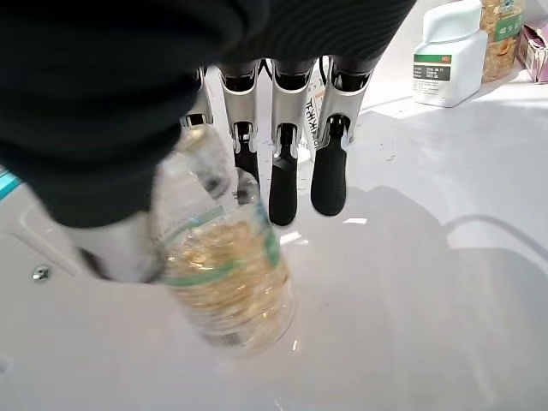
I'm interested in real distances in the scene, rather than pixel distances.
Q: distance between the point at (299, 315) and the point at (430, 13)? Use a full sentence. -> The segment joining the point at (299, 315) and the point at (430, 13) has a length of 24 centimeters.
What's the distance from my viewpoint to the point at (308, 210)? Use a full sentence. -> The range from the camera to the point at (308, 210) is 18 centimeters.
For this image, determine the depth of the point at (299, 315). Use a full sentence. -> The range from the camera to the point at (299, 315) is 13 centimeters.
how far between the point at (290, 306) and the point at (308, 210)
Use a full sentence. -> The segment joining the point at (290, 306) and the point at (308, 210) has a length of 7 centimeters.
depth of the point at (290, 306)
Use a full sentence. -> The point at (290, 306) is at a depth of 13 centimeters.
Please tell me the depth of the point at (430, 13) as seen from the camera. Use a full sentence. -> The point at (430, 13) sits 20 centimeters from the camera.
